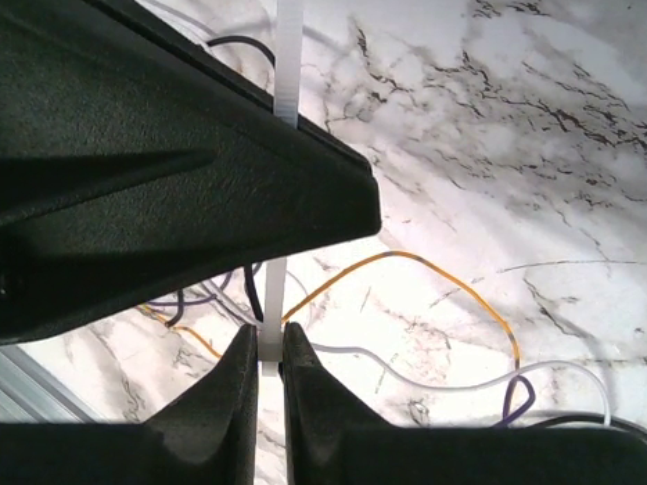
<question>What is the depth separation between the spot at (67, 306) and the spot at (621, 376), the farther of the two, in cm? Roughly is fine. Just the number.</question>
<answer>11</answer>
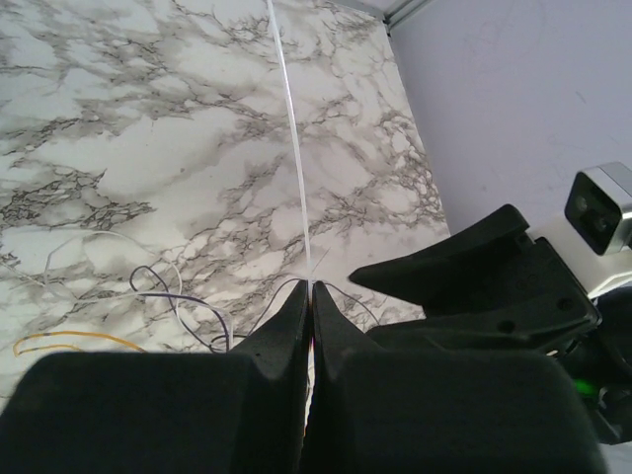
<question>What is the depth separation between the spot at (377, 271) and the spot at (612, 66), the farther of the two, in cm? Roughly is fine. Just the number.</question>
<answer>34</answer>
